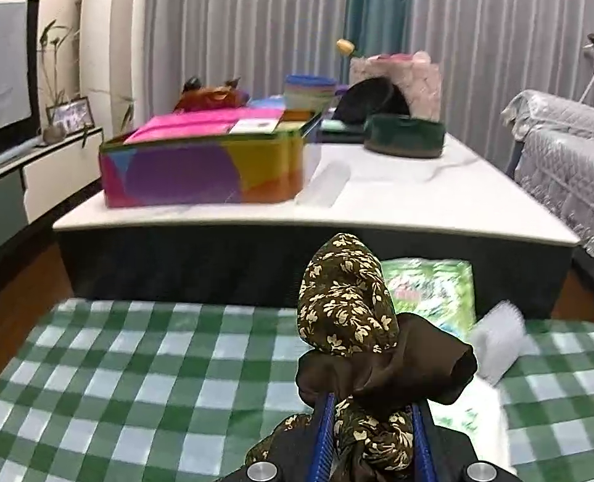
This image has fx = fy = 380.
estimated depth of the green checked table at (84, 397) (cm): 28.6
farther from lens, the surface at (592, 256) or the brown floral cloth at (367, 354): surface at (592, 256)
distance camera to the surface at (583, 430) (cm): 21.4
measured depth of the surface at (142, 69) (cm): 185.1
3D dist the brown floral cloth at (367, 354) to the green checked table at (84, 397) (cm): 29.3
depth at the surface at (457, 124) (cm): 202.0
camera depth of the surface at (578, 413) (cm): 23.1
